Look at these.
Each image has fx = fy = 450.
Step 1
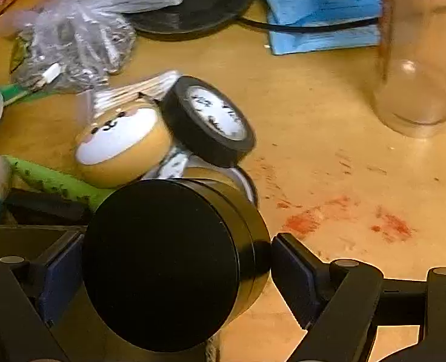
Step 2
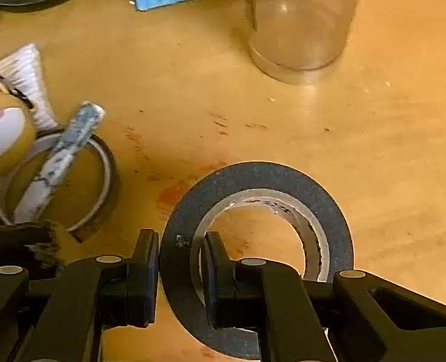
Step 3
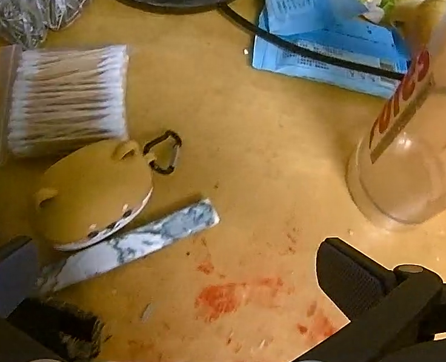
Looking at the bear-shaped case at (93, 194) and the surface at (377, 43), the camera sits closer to the bear-shaped case at (93, 194).
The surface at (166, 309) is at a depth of 24.5 cm.
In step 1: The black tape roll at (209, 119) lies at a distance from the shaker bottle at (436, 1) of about 16.6 cm.
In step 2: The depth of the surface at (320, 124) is 30.1 cm.
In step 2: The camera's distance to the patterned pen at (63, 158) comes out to 27.5 cm.
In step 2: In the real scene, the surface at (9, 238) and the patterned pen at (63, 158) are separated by 8.2 cm, point to point.
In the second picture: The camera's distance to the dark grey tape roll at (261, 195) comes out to 15.3 cm.
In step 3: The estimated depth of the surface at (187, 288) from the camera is 25.3 cm.
